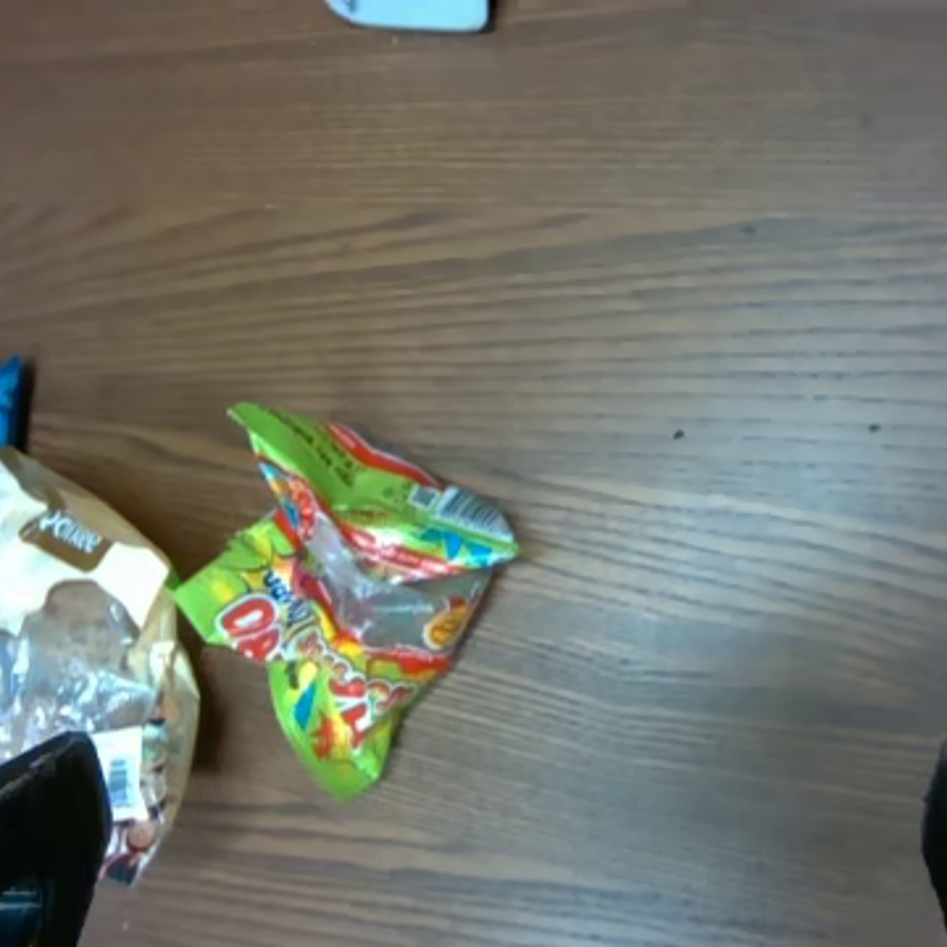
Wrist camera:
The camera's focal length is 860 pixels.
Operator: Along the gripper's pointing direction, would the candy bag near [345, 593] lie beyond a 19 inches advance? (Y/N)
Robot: N.
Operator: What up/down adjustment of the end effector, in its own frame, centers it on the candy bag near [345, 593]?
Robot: 4.7 inches down.
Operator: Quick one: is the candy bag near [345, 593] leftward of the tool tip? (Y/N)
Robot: Y.
